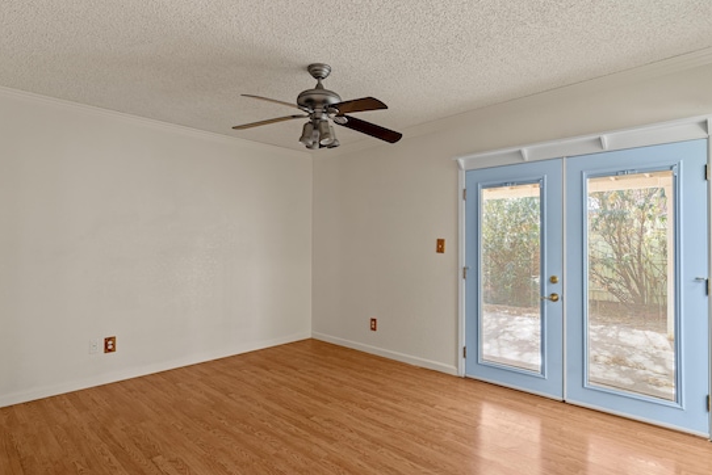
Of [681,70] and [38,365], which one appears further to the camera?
[38,365]

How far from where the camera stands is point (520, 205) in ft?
11.5

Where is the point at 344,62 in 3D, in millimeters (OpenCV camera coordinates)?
(-75, -1196, 2765)

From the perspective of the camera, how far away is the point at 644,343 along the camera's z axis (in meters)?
2.79

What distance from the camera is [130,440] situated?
2.59m

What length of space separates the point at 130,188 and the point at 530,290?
152 inches

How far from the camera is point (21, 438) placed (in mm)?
2611

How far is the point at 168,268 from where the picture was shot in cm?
417

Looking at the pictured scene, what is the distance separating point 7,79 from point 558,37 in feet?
12.9

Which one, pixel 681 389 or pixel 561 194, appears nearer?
pixel 681 389

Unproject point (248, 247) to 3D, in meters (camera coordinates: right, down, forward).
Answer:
(-1.29, 0.13, 4.83)

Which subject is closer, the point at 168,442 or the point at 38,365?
the point at 168,442

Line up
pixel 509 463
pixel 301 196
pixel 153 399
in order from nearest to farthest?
pixel 509 463 → pixel 153 399 → pixel 301 196

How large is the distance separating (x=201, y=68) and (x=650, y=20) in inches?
112

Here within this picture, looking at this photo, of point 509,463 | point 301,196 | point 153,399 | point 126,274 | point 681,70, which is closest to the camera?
point 509,463

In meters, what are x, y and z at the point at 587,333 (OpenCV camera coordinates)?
(1.81, 0.76, 3.06)

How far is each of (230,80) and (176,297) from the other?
2346 mm

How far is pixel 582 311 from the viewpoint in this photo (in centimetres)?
309

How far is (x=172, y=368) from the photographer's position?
162 inches

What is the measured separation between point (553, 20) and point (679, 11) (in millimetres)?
647

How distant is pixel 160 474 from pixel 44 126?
302cm

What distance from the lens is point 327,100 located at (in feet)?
8.62

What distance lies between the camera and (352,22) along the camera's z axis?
230 centimetres
